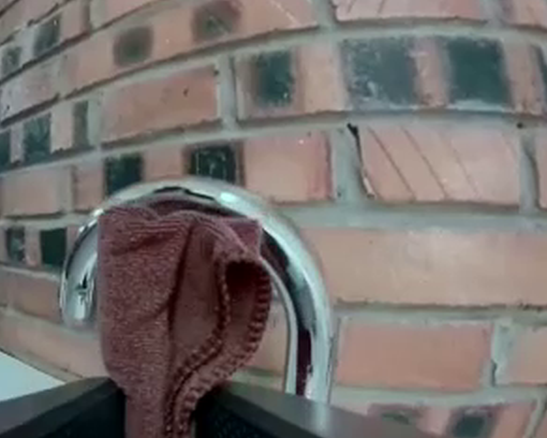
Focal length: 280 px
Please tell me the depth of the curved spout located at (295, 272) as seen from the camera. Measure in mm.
114

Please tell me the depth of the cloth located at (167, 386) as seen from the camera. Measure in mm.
78

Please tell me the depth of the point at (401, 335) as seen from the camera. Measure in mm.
190

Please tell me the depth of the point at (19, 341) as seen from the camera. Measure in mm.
244

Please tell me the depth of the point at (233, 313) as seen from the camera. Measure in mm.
90

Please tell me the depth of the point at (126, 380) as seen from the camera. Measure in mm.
77

